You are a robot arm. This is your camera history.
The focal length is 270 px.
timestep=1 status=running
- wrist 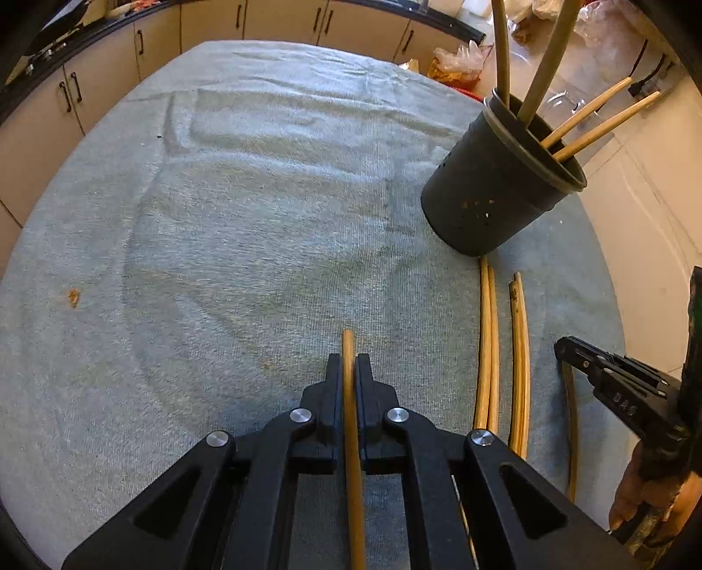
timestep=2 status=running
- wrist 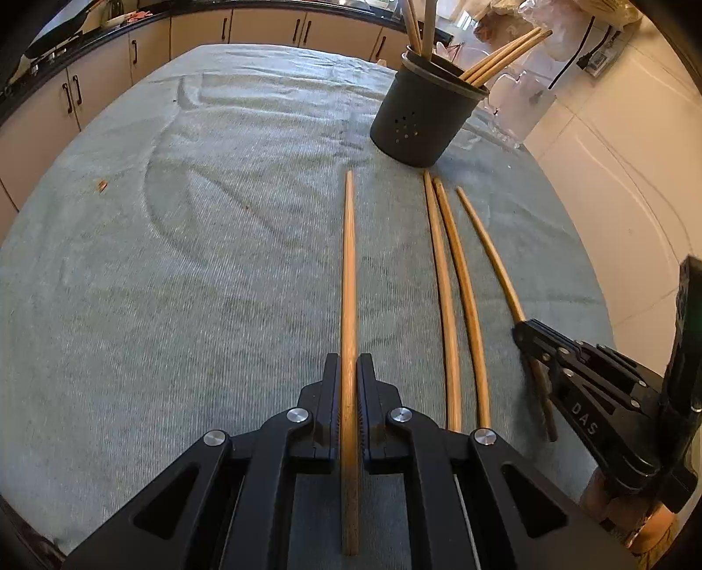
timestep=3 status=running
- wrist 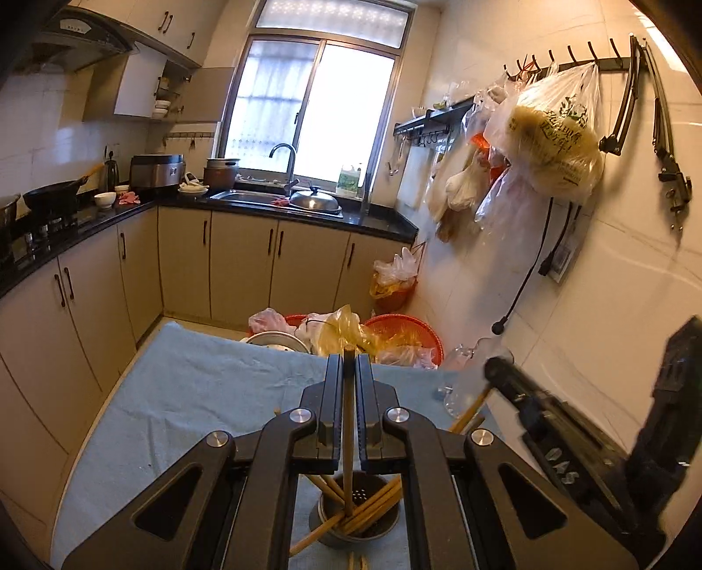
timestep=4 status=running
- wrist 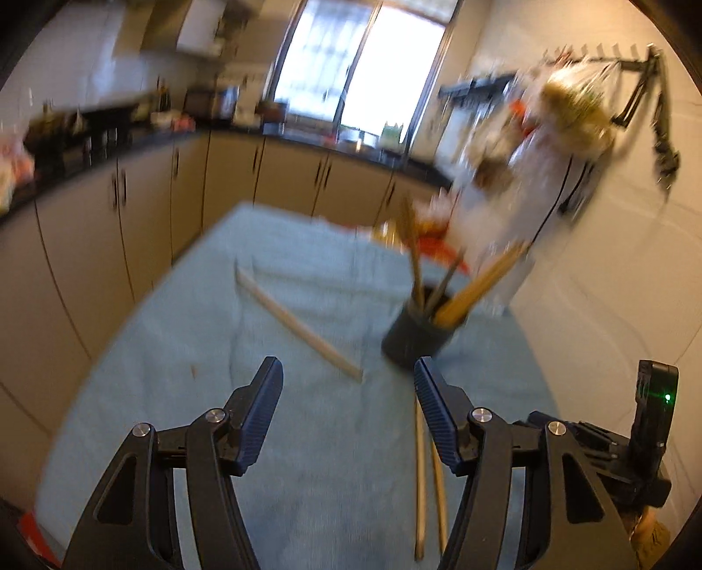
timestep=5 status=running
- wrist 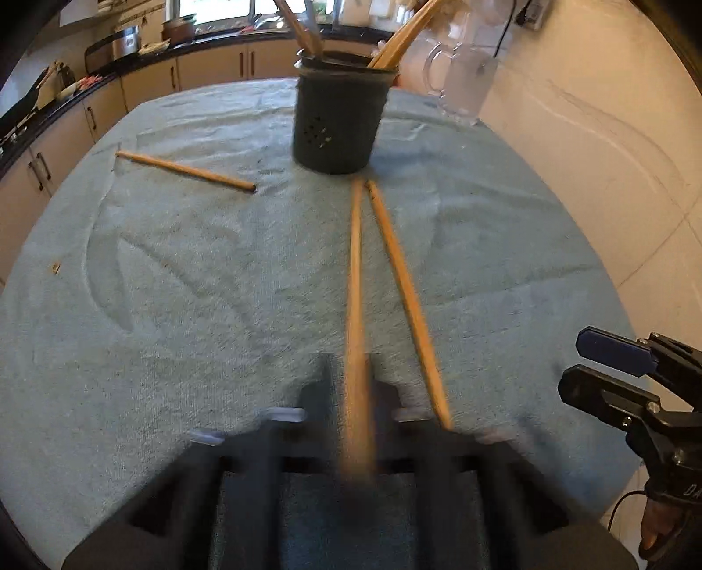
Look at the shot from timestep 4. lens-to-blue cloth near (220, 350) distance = 11.3 inches
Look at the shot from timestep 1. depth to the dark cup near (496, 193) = 5.2 inches
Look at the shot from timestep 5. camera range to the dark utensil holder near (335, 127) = 7.1 inches
